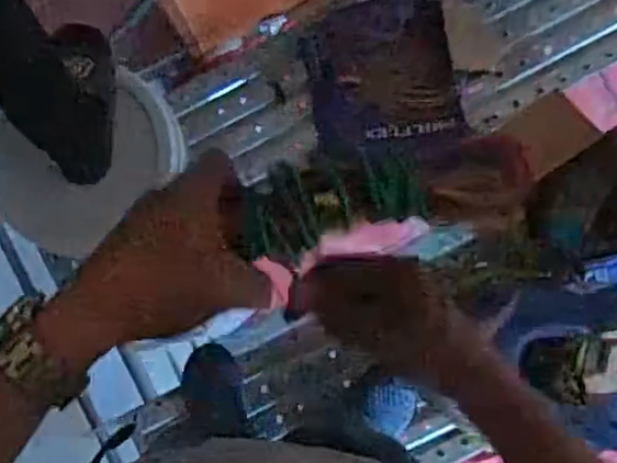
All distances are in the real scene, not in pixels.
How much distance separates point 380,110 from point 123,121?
1.727ft

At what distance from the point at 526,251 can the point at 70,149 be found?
0.81 metres

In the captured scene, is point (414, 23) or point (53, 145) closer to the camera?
point (53, 145)

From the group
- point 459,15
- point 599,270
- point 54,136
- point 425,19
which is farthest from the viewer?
point 459,15

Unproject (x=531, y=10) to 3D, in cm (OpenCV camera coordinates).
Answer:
(47.4, -47.0, 155.7)

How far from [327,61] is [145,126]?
1.428 ft

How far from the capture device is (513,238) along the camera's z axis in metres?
1.32

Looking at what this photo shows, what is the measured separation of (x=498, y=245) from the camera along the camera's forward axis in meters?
1.32

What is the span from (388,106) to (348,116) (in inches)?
3.14

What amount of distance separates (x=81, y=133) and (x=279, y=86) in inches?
19.64

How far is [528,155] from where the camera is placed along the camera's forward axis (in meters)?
1.37

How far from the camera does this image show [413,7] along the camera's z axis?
1.38 meters

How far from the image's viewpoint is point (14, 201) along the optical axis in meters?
1.06

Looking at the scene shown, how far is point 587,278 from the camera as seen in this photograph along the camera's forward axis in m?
1.24

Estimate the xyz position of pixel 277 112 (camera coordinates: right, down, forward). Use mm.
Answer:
(-65, -246, 1488)

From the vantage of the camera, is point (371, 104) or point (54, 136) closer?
point (54, 136)

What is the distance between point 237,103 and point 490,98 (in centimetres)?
51.1

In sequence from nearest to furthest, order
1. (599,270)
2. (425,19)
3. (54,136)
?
(54,136) < (599,270) < (425,19)

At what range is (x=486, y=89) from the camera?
1.47 m

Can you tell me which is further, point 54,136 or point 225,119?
point 225,119

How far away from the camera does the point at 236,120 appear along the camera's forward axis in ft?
4.92

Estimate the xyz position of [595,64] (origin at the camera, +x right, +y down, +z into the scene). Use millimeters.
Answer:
(593, -346, 1515)

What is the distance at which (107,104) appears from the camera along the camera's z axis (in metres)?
1.11
